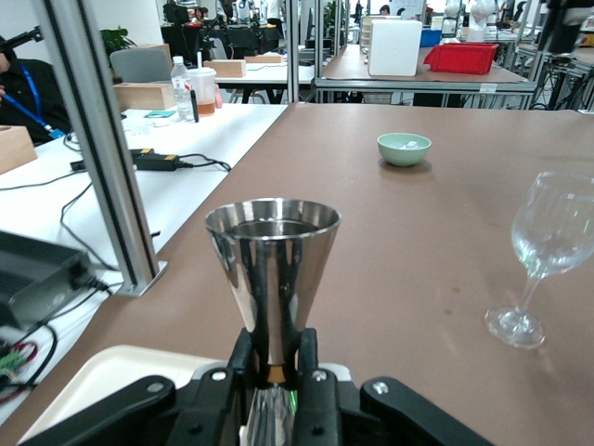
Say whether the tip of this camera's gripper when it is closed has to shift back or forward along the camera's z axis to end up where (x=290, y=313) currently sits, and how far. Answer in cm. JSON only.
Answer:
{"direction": "back", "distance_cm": 4.3}

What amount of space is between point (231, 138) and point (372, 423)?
1.14 m

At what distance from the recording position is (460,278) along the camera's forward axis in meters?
0.53

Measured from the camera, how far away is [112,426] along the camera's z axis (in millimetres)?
94

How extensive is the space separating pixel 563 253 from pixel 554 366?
0.447ft

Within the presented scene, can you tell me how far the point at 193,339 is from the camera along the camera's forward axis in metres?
0.44

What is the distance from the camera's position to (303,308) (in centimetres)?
12.4

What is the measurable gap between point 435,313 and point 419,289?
0.05 m

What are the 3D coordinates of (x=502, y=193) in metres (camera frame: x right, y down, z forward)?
(0.440, -0.073, 0.776)

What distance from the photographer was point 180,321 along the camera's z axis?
0.47m

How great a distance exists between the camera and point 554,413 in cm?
35.4

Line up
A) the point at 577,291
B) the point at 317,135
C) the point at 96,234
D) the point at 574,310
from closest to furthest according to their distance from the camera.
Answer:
the point at 574,310 < the point at 577,291 < the point at 96,234 < the point at 317,135

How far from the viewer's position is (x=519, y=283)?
1.713ft

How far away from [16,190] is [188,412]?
39.91 inches

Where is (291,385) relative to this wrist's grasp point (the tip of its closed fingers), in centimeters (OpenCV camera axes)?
(0.7, 0.0, -2.2)

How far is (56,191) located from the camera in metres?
0.85

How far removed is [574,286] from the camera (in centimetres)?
51.4

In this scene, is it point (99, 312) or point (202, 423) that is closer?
point (202, 423)

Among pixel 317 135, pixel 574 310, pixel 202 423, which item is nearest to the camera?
pixel 202 423

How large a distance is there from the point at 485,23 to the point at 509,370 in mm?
2654

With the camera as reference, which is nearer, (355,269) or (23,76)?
(355,269)

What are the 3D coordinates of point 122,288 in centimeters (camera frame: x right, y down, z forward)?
(-25.4, 8.8, 51.4)

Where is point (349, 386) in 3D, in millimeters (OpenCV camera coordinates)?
(17, 53, 121)

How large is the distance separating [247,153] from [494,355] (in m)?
0.80

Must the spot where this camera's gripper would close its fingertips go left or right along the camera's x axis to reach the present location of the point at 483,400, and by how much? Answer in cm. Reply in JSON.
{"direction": "right", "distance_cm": 19.9}

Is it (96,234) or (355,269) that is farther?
(96,234)

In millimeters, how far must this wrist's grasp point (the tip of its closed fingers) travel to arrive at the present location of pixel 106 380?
320
